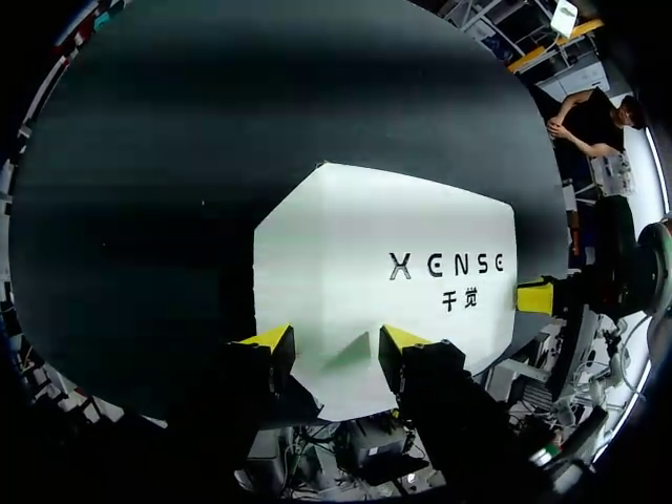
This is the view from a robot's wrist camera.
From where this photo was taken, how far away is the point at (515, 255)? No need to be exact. 0.16 m.
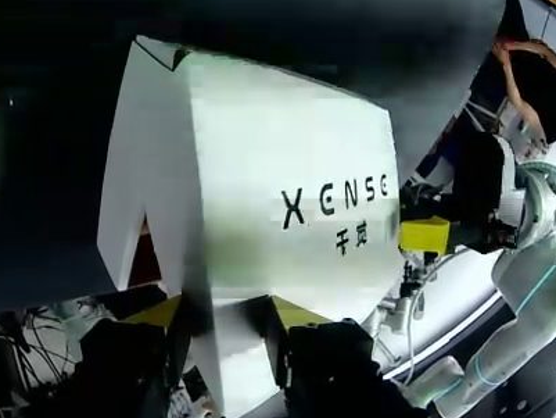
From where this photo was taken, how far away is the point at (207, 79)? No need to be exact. 0.09 m.
